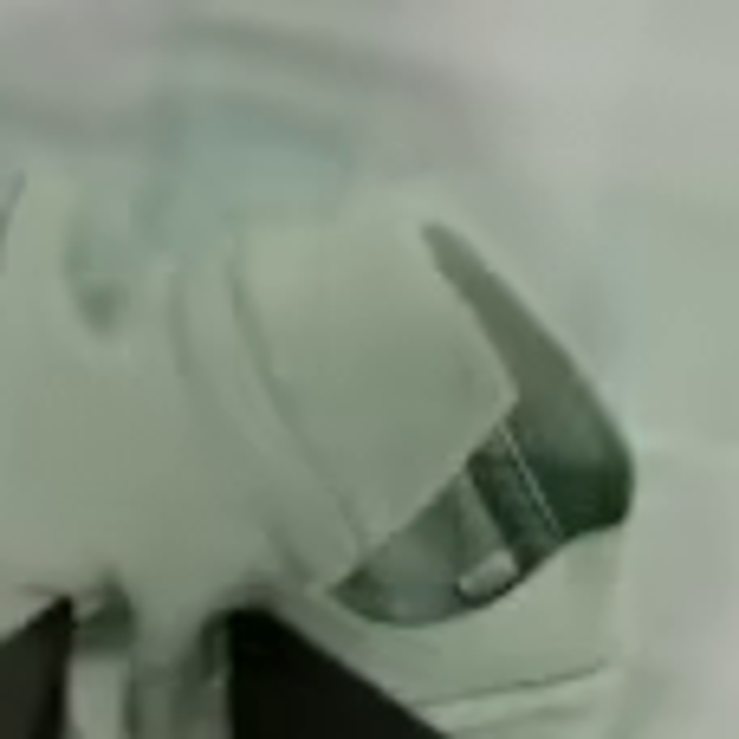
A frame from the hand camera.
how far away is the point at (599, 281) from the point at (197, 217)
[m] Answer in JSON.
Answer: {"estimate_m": 0.072}
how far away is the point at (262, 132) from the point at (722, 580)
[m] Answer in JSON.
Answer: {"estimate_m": 0.111}
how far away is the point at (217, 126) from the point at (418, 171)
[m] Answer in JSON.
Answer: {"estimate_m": 0.037}
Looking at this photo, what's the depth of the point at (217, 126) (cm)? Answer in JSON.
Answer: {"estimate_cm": 26.8}
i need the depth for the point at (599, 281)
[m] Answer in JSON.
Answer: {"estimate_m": 0.262}
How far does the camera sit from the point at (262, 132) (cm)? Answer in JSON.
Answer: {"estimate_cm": 26.7}
